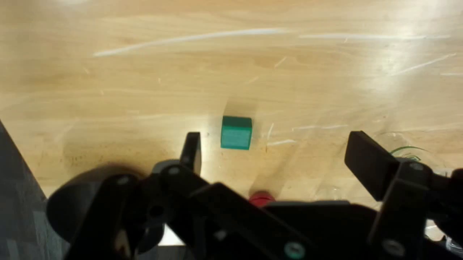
estimated depth of the green block located at x=236, y=136: 13 inches
